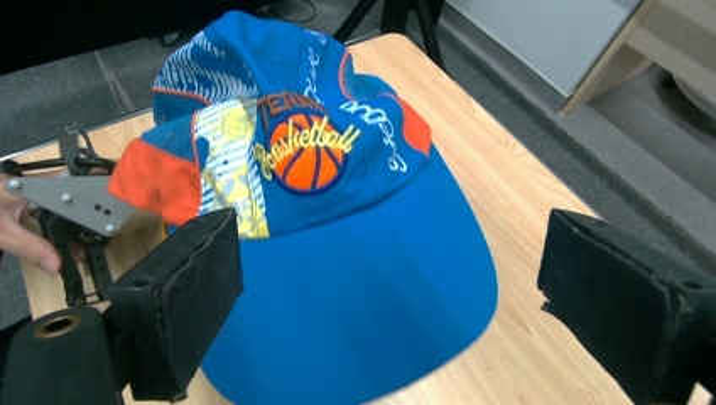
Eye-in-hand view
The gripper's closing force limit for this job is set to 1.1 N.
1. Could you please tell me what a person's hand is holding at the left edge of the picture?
It is a grey and black mechanical device with a flat metal plate and dark jointed parts.
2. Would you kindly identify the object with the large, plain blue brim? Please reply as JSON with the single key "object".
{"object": "cap"}
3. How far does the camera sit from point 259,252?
approx. 15.9 cm
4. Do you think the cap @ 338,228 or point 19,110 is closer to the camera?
the cap @ 338,228
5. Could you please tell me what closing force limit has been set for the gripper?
The gripper's closing force limit is set to 1.1 N.
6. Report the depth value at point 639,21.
approx. 112.3 cm
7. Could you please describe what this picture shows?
A blue cap with a basketball design lies on a light wooden table between two black gripper jaws, while a hand at the left holds a grey and black mechanical device.
